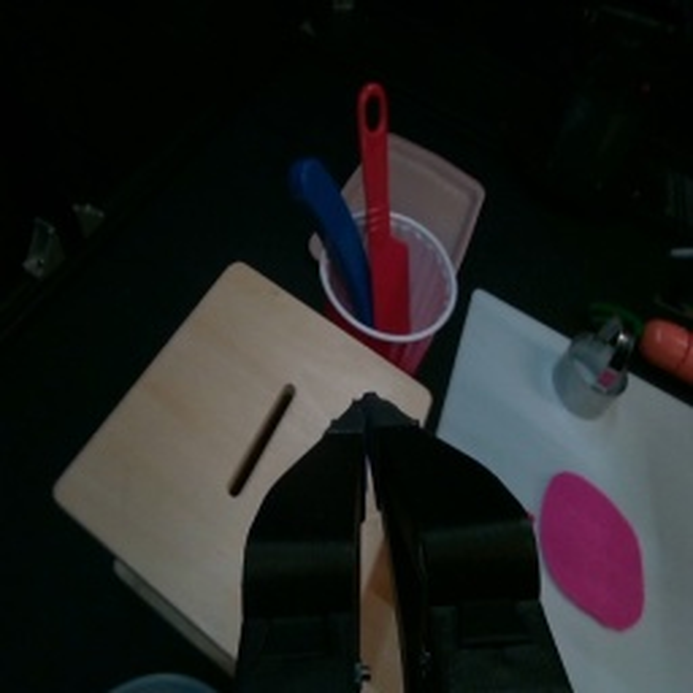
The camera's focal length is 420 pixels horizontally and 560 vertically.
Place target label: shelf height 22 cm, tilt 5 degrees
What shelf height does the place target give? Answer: 22 cm
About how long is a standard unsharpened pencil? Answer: A standard unsharpened pencil is about 19 centimetres long.
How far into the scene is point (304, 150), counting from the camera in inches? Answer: Roughly 20.4 in.
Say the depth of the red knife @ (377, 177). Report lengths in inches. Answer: It's 12.0 in away.
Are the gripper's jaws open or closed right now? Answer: The gripper's jaws look closed, with their tips together.
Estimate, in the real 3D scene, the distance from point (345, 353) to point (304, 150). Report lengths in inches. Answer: It's about 12.2 in.
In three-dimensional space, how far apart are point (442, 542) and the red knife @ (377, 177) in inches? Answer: That's roughly 10.3 in.
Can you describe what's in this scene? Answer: A black gripper reaches over a wooden stool-like piece with a slot in its top. Nearby are a cup holding a red and a blue plastic tool, and a white board with a flat pink piece and a metal cutter on it. The surroundings are dark.
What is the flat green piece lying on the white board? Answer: The flat piece on the white board is pink, not green, and it looks like rolled-out modelling dough.
